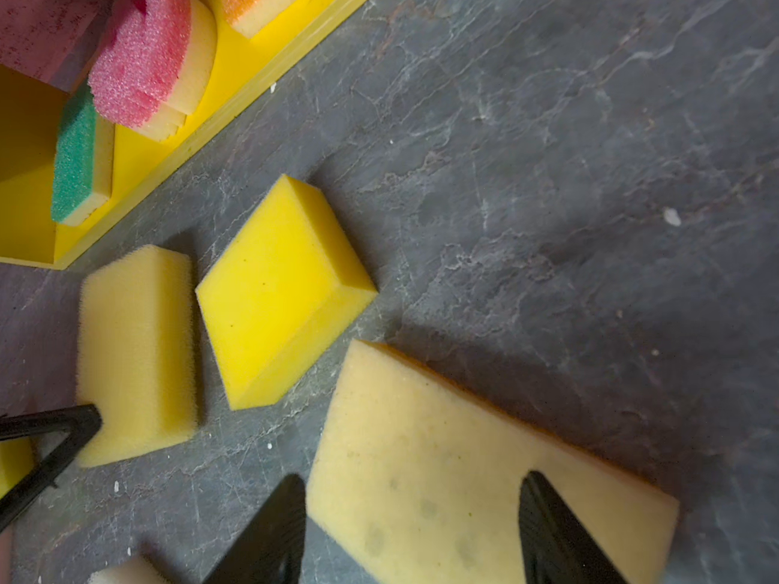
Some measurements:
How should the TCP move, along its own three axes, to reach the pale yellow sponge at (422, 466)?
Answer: Move 0.8cm right, 3.1cm down and 3.2cm forward.
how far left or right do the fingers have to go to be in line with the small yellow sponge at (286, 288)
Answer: It's 5.0cm left.
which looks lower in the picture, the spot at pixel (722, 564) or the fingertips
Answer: In the picture, the spot at pixel (722, 564) appears lower than the fingertips.
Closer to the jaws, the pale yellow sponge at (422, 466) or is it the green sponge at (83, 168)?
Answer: The pale yellow sponge is the closer one.
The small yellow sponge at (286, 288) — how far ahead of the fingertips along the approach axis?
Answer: Around 9.7cm forward.
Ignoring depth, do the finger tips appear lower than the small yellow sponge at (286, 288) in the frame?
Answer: Yes.
